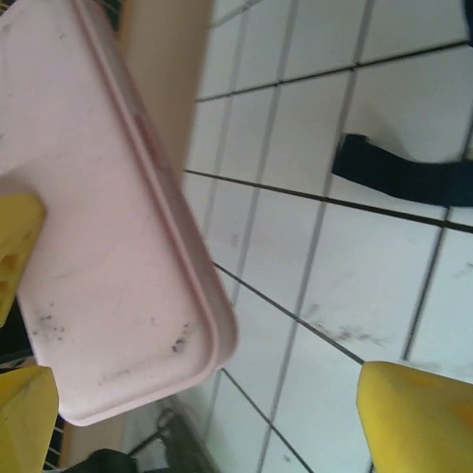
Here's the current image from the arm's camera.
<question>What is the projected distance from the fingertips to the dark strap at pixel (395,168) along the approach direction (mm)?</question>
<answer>170 mm</answer>
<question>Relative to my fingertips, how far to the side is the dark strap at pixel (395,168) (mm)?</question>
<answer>right: 121 mm</answer>
